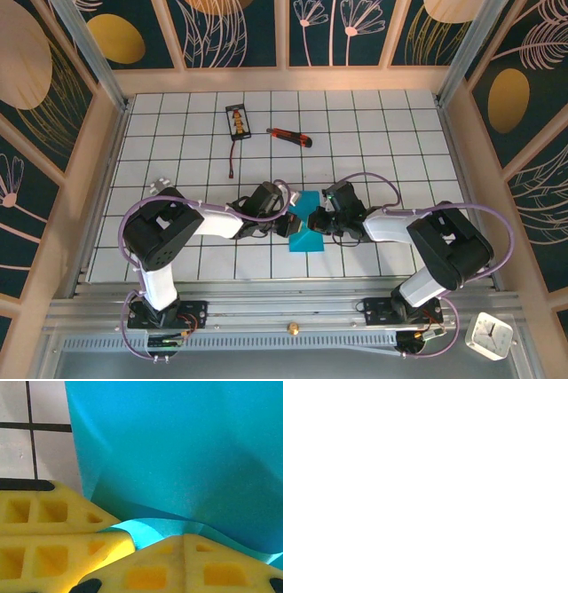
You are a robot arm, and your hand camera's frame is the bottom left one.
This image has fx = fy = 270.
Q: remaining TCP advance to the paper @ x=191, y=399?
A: Approximately 16 millimeters.
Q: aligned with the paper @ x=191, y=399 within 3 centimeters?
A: nope
